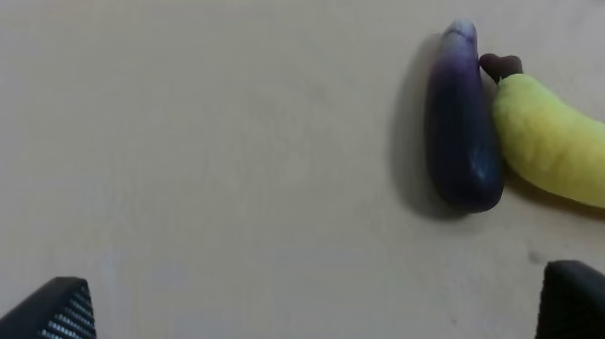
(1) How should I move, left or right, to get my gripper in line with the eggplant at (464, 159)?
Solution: right
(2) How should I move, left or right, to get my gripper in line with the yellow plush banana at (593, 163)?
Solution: right
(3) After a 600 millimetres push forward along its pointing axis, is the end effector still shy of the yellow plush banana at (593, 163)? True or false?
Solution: False.
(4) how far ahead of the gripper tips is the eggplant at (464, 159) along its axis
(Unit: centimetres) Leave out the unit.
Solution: 25.7
